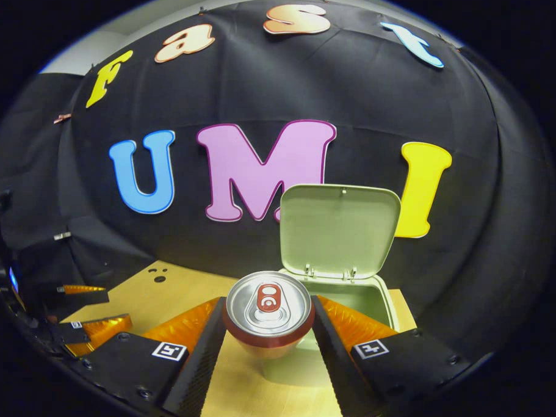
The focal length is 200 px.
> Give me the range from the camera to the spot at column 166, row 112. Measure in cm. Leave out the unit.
43
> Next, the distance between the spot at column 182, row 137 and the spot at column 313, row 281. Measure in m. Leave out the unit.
0.51
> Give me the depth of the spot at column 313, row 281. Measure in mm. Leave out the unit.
346
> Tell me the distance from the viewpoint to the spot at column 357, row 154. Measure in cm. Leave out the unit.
41
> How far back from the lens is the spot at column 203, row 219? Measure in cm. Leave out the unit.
56
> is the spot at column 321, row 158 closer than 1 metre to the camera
yes
